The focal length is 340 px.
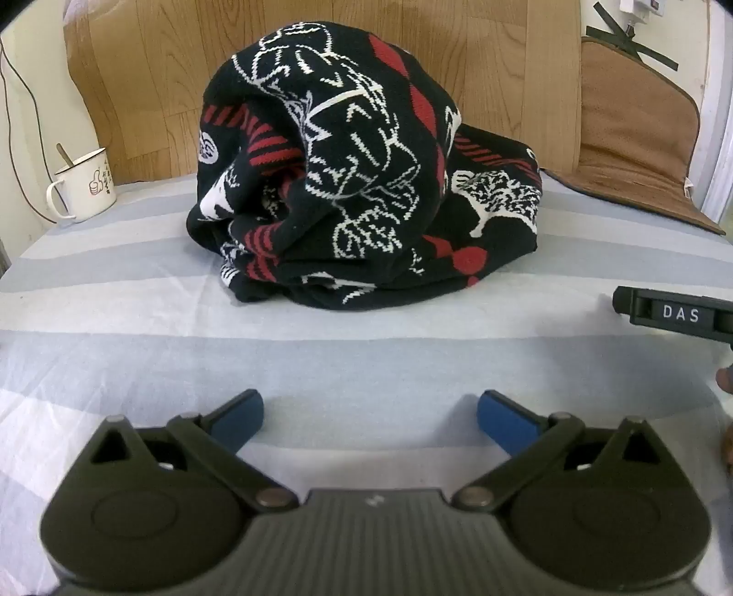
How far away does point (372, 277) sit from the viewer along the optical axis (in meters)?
0.184

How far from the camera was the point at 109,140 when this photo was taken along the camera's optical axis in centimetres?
34.7

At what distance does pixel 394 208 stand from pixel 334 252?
0.038 m

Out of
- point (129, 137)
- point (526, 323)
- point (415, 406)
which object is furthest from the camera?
point (129, 137)

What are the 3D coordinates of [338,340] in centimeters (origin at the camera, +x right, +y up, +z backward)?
(-2.0, -1.4, -19.4)

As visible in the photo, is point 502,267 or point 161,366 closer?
point 161,366

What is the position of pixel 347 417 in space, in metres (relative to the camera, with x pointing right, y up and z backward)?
(-0.012, -0.048, -0.158)

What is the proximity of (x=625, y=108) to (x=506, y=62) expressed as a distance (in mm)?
216

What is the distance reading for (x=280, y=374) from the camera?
0.176 metres

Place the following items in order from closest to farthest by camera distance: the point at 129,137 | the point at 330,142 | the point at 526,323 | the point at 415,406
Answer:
1. the point at 330,142
2. the point at 415,406
3. the point at 526,323
4. the point at 129,137

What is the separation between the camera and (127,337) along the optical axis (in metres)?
0.193

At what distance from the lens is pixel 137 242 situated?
0.289 meters

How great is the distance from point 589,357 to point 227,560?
0.208 m

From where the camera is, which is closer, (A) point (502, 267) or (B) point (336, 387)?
(B) point (336, 387)

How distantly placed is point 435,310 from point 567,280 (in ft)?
0.379

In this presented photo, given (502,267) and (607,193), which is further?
(607,193)

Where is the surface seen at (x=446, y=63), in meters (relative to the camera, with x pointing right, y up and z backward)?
(0.092, 0.322, -0.345)

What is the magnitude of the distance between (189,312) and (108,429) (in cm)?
15.4

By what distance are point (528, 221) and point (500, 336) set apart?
0.287 feet

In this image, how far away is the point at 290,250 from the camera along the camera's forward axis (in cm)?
17.5

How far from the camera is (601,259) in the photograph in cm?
26.0

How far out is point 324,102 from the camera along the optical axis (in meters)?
0.127

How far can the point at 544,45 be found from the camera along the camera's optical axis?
313 millimetres
